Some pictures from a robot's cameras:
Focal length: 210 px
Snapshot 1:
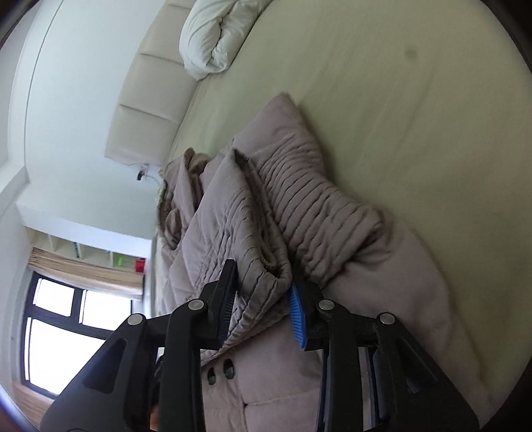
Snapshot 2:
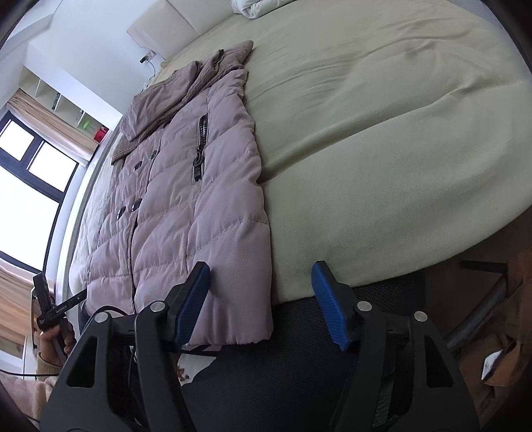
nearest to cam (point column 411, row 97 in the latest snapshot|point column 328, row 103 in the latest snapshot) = point column 411, row 97 in the latest snapshot
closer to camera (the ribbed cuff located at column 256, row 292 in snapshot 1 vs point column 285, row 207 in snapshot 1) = ribbed cuff located at column 256, row 292 in snapshot 1
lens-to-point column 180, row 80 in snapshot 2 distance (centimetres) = 40.5
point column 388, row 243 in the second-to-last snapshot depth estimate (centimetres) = 8.5
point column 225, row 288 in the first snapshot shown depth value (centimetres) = 9.0
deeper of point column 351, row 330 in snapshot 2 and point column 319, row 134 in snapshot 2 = point column 319, row 134 in snapshot 2
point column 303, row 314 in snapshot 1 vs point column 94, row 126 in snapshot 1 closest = point column 303, row 314 in snapshot 1
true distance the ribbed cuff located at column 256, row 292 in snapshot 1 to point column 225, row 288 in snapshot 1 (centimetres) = 1.7
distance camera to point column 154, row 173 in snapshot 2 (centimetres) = 31.0
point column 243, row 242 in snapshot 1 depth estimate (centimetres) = 11.2
